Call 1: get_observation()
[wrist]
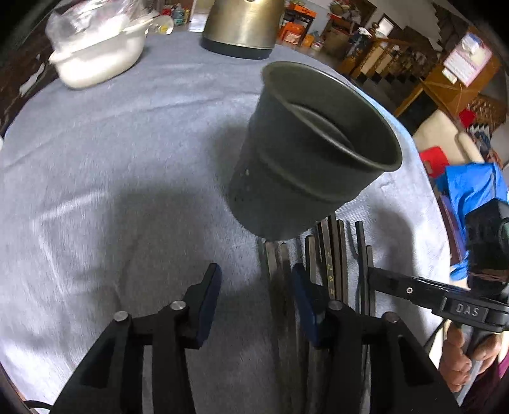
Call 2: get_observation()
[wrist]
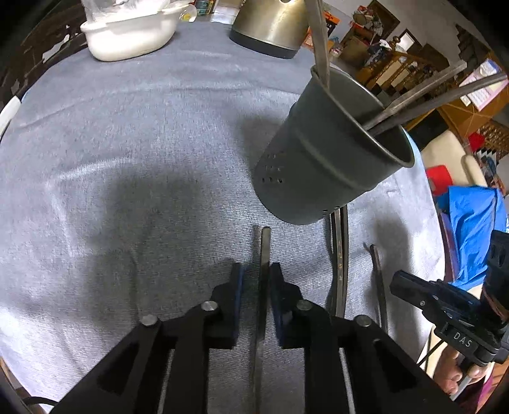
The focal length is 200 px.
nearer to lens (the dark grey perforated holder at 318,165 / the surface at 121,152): the dark grey perforated holder at 318,165
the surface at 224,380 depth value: 11 cm
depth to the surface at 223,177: 17 cm
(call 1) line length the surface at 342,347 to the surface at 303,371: 10 cm
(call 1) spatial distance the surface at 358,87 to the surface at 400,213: 291 cm
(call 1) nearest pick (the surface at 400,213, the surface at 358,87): the surface at 400,213
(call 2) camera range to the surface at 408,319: 19 cm
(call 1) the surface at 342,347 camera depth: 5 cm
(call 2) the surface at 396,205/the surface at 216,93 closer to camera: the surface at 216,93
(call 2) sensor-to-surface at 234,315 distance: 8 cm
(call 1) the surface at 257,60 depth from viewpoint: 33 cm
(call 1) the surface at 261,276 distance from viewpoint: 15 cm
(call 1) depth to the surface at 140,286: 12 cm
